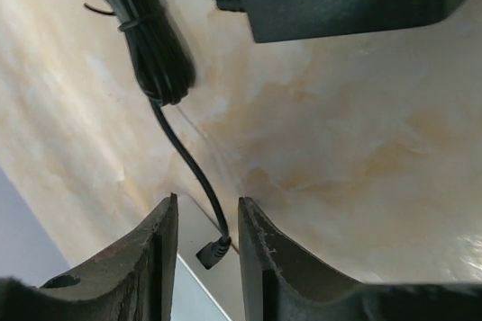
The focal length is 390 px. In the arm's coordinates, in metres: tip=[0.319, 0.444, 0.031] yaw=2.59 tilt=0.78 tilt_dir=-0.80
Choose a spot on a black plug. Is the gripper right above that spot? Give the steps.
Black plug: at (213, 251)
Spot straight below the gripper: (227, 188)
Gap right in the picture ~ 0.003 m
Gap up in the picture ~ -0.029 m
Picture right, in the arm's axes = (cos(yaw), sin(yaw)) = (cos(2.59), sin(2.59)) = (-0.852, 0.524)
Picture up, in the arm's axes = (-sin(yaw), cos(yaw)) = (-0.524, -0.852)
Move = gap right * picture right + gap up * picture up = 0.003 * (-0.852, 0.524) + (-0.029) * (-0.524, -0.852) = (0.013, 0.026) m
Goal = tip + move = (0.319, 0.444) + (0.013, 0.026) = (0.332, 0.470) m
Length of the move = sqrt(0.013**2 + 0.026**2) = 0.029 m
Lined up (within 0.02 m)? 0.029 >= 0.02, so no
